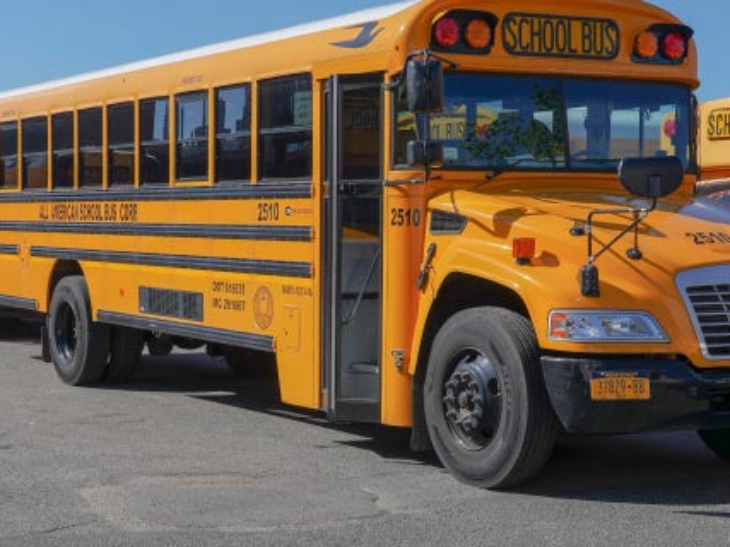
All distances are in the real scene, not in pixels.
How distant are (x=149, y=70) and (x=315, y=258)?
300 cm

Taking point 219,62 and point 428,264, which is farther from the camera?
point 219,62

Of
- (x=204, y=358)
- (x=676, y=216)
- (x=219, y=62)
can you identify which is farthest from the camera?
(x=204, y=358)

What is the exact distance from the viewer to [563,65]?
26.6ft

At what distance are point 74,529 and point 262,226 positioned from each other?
123 inches

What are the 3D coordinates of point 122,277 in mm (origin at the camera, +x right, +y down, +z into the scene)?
(-1853, 33, 11220)

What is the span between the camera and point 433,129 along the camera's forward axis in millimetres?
7824

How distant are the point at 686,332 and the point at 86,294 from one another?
6.31m

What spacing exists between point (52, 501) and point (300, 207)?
249 cm

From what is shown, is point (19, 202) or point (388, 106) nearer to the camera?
point (388, 106)

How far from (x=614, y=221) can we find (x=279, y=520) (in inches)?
86.4

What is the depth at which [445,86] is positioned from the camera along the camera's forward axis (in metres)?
7.88

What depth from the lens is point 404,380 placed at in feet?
25.9

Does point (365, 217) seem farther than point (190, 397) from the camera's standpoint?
No

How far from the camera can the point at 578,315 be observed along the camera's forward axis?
6.71 m

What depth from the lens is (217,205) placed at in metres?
9.72

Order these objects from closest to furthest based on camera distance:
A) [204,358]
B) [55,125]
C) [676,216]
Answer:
[676,216] < [55,125] < [204,358]

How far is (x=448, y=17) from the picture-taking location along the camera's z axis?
7847 mm

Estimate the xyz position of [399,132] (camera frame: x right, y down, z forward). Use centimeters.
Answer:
(18, -76, 792)

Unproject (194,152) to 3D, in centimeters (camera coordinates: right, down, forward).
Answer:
(-117, -82, 1005)

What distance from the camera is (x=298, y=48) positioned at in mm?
8852

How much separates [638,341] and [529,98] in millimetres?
1875

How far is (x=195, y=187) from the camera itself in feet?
32.8
